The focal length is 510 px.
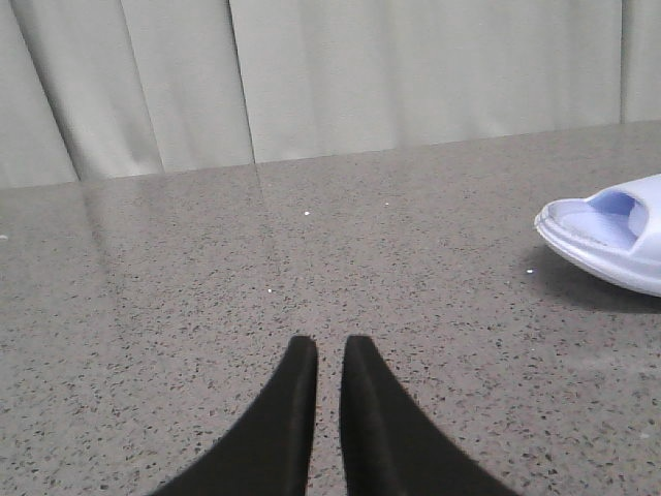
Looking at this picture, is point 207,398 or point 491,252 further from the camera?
point 491,252

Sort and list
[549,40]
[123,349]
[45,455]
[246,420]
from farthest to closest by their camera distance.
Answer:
[549,40] → [123,349] → [45,455] → [246,420]

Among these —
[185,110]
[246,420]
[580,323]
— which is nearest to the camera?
[246,420]

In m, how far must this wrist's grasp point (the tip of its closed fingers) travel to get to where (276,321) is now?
0.19

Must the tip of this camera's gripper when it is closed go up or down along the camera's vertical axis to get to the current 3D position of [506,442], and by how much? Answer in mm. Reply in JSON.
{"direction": "down", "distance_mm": 52}

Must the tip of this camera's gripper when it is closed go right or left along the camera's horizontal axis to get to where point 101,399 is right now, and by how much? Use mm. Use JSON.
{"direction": "left", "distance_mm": 115}

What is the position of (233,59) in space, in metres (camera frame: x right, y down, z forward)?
(-0.115, -0.199, 0.604)

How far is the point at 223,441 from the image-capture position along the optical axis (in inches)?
2.83

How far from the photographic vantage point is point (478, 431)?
210mm

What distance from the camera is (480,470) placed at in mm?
68

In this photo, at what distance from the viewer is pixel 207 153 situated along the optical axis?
2.133 feet

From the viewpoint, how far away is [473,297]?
11.87 inches

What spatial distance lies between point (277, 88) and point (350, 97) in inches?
3.49

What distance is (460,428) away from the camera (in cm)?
21.2

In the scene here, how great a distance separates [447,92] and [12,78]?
0.51 meters

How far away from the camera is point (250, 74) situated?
1.991 feet

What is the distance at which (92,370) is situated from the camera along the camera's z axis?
28.3 cm

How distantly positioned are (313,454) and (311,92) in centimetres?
47.7

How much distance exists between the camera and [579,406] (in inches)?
8.48

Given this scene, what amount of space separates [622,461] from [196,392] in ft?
0.61

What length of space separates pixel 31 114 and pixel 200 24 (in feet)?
0.77

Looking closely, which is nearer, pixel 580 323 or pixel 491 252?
pixel 580 323

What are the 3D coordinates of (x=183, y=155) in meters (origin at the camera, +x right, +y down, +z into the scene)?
(-0.189, -0.092, 0.653)

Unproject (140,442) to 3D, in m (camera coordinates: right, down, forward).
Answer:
(-0.084, 0.095, 0.228)

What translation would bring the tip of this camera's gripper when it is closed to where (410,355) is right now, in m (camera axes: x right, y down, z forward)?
(0.041, 0.032, 0.143)

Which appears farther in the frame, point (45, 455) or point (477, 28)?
point (477, 28)

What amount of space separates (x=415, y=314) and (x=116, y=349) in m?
0.17
